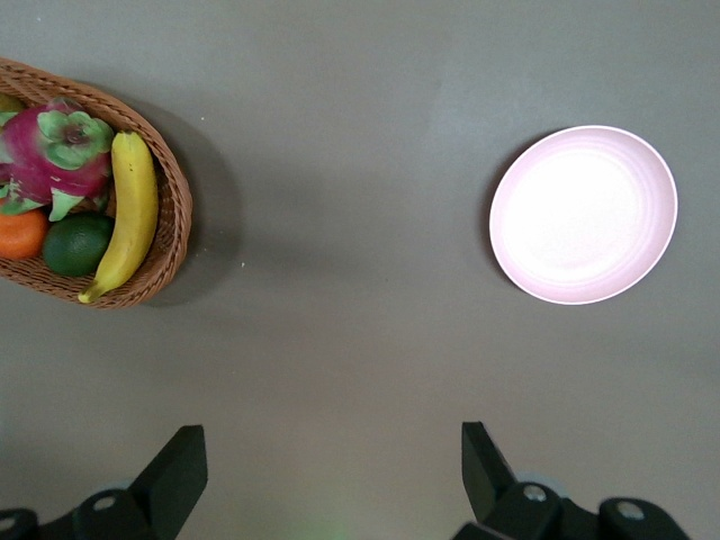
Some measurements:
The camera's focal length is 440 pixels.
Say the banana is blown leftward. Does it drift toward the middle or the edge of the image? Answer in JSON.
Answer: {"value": "the edge"}
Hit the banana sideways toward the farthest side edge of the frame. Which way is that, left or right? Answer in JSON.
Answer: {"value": "right"}
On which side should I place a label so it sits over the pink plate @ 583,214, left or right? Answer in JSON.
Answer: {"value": "right"}
